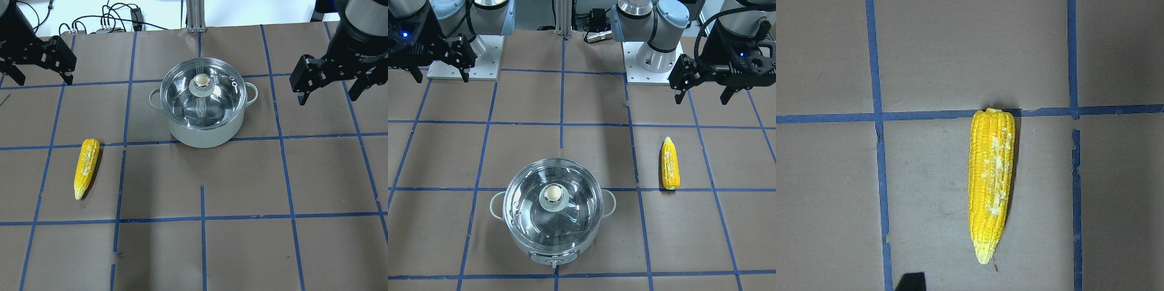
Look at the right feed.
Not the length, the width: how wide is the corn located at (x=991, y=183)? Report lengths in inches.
2.0 in
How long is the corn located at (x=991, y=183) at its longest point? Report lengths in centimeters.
18.0 cm
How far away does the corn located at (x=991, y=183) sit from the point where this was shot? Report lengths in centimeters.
46.8 cm
